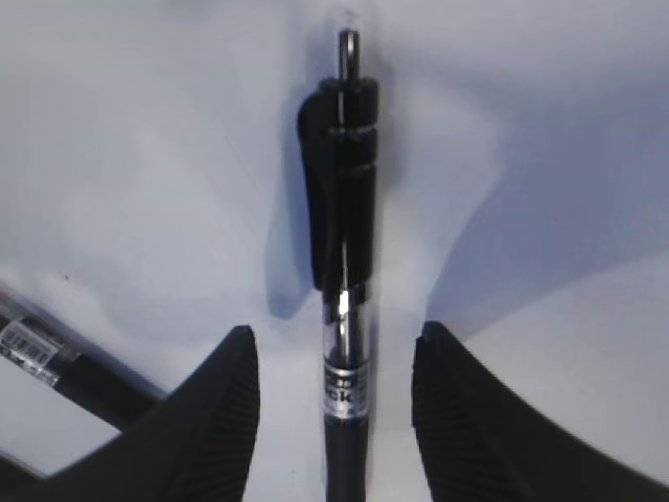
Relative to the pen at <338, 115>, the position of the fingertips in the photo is lower.
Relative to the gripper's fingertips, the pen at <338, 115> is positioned 0.1 cm right, 5.4 cm up and 0.5 cm back.
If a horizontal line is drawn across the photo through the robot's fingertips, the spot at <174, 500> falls below it.
